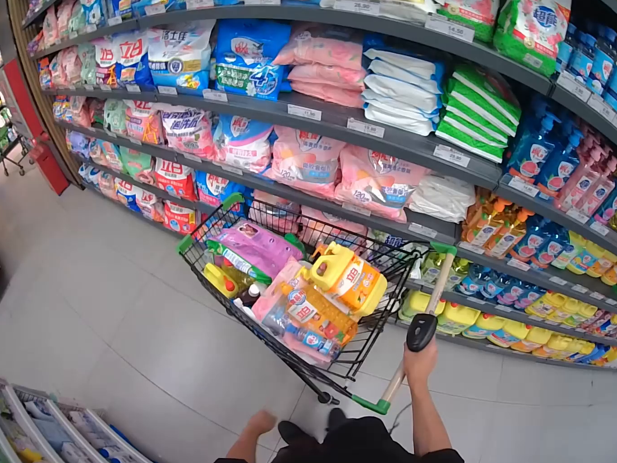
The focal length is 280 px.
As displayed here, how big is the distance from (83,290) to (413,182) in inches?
94.97

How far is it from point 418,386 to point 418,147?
1.936 feet

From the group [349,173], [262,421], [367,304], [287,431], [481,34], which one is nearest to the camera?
[481,34]

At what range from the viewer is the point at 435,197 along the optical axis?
34.94 inches

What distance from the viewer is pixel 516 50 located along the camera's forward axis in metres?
0.360

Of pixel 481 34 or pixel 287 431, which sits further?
pixel 287 431

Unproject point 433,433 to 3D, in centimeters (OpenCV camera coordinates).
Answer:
(24.3, 40.4, 40.0)

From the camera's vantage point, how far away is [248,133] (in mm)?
925

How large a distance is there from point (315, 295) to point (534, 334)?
55.77 inches

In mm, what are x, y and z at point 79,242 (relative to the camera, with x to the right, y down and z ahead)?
(-1894, 123, 1722)

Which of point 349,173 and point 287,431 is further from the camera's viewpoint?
point 287,431

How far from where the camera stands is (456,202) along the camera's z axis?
87.9cm

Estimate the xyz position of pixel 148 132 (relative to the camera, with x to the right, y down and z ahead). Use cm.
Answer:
(-74.6, -44.8, 107.8)

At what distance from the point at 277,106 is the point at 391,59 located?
0.354m

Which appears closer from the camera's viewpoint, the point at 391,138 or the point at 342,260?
the point at 391,138

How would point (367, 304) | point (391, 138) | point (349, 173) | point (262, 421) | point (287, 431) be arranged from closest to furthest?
point (262, 421) < point (391, 138) < point (367, 304) < point (349, 173) < point (287, 431)

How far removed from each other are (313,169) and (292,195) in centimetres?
20.9

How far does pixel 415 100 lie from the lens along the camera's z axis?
0.664 meters

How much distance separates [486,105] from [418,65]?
0.718 ft

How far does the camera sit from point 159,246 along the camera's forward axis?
196.5 cm

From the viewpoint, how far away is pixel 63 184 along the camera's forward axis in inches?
88.65

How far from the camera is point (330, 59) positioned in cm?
64.9

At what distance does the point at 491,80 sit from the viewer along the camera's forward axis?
596mm
